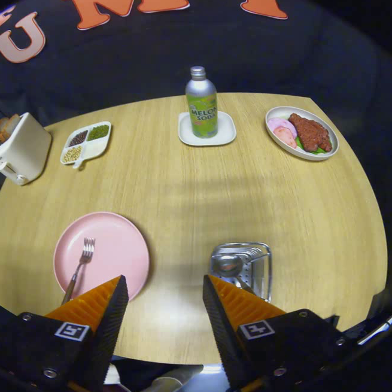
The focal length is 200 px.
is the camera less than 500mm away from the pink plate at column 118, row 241 yes
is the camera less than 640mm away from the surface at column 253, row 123 yes
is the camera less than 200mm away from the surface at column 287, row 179 no
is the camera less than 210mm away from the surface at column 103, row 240 no
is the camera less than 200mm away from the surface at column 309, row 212 no
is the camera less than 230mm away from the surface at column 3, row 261 no
